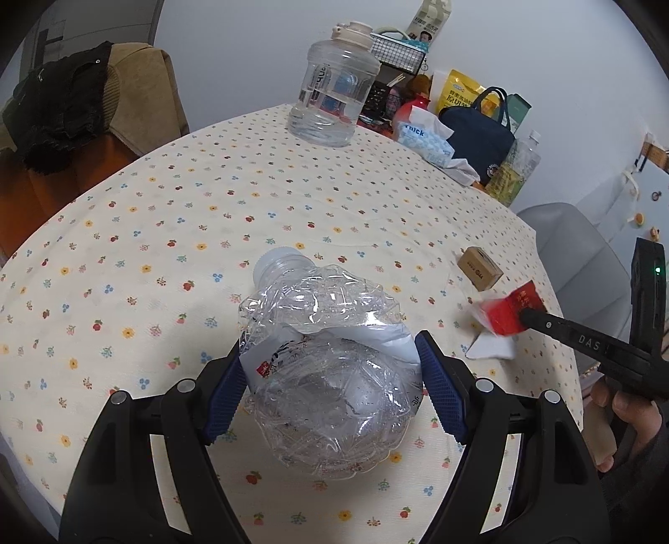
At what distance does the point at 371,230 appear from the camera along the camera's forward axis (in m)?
0.261

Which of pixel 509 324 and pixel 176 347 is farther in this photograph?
pixel 509 324

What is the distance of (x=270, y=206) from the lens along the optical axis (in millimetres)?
237

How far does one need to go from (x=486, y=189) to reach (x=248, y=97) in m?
1.033

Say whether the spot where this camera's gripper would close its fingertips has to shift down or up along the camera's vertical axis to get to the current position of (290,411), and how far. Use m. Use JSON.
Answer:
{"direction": "down", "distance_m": 0.019}

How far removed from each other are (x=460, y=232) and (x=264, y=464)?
0.348 meters

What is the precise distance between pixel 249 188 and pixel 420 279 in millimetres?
193

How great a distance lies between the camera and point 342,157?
37.7cm

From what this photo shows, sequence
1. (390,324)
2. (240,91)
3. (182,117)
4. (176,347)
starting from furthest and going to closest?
(240,91) > (182,117) > (176,347) > (390,324)

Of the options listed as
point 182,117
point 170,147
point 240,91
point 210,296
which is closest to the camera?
point 210,296

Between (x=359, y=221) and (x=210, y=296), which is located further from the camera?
(x=359, y=221)

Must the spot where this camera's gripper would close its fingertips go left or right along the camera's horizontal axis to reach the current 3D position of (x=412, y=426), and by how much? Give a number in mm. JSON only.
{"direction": "right", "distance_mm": 50}

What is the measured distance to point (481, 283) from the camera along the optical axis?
250mm

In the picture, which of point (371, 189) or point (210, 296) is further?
point (371, 189)

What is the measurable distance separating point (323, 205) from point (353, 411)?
214 millimetres

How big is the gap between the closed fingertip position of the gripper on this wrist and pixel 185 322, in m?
0.091

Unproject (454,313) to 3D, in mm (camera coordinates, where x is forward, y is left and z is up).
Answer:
(218, -112, -42)

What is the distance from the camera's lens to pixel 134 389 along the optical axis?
9.7cm

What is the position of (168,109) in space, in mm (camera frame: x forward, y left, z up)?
(340, 310, 297)

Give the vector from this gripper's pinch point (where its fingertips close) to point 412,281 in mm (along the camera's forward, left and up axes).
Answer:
(98, -72, 22)

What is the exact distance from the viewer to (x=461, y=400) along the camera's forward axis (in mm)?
66

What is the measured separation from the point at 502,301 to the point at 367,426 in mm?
201

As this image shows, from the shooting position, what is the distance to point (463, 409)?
2.48 inches

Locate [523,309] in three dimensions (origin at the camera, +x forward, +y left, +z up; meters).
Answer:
(0.196, -0.182, -0.040)

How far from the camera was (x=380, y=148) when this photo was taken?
47.9 cm

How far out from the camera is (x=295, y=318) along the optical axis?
0.093m

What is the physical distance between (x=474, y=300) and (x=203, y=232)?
0.266 meters
